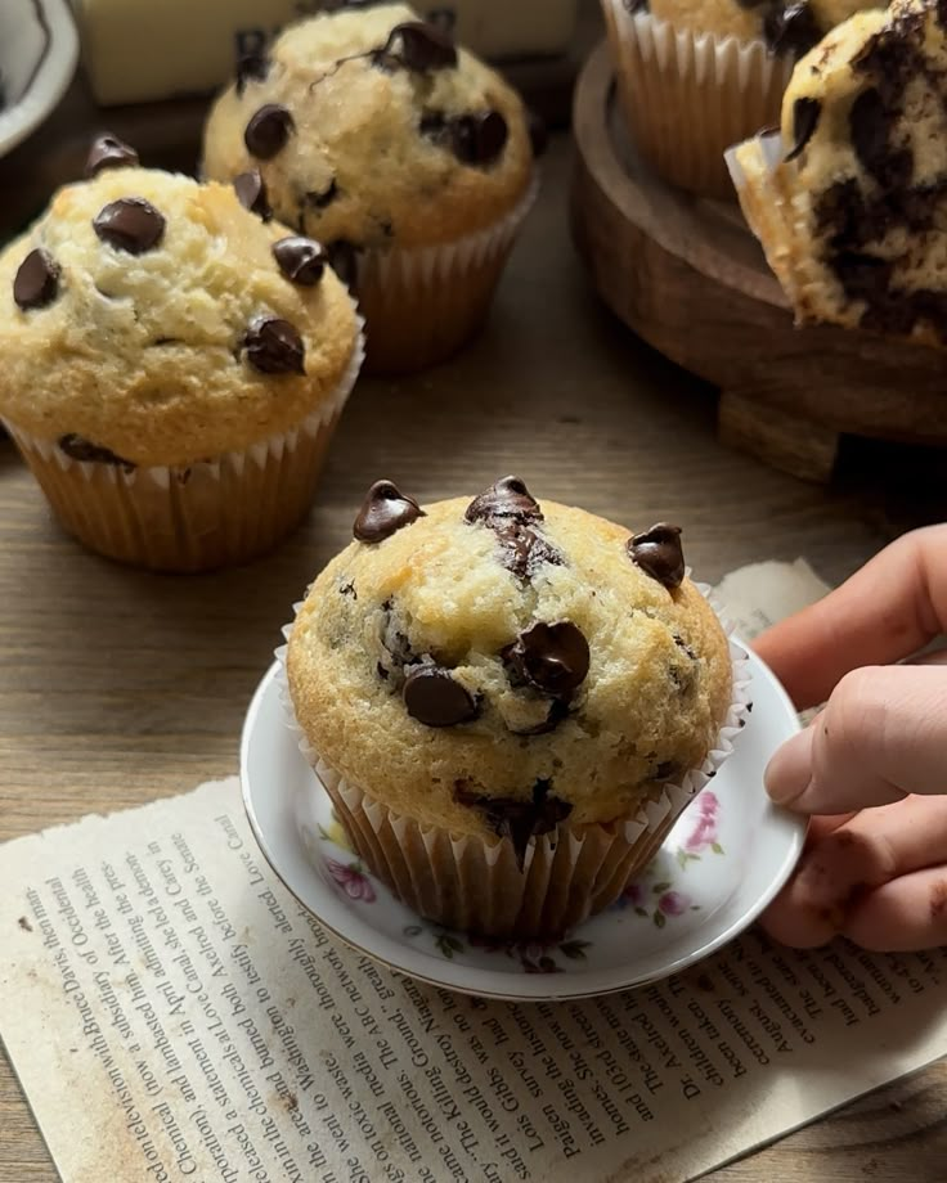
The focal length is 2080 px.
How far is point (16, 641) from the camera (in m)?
0.418
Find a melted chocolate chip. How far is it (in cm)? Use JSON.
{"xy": [517, 814], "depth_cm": 31.7}
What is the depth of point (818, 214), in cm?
40.4
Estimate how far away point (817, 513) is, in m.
0.453
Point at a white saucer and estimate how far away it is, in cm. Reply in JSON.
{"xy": [604, 947], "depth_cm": 35.0}
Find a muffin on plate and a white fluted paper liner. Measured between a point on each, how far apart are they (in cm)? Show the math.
Muffin on plate: at (508, 701), depth ≈ 31.6 cm
White fluted paper liner: at (493, 866), depth ≈ 33.1 cm
Gap across the image ≈ 2.7 cm
Depth gap = 33.1 - 31.6 = 1.5 cm
Distance = sqrt(gap across the image^2 + depth gap^2) = sqrt(2.7^2 + 1.5^2) = 3.1 cm
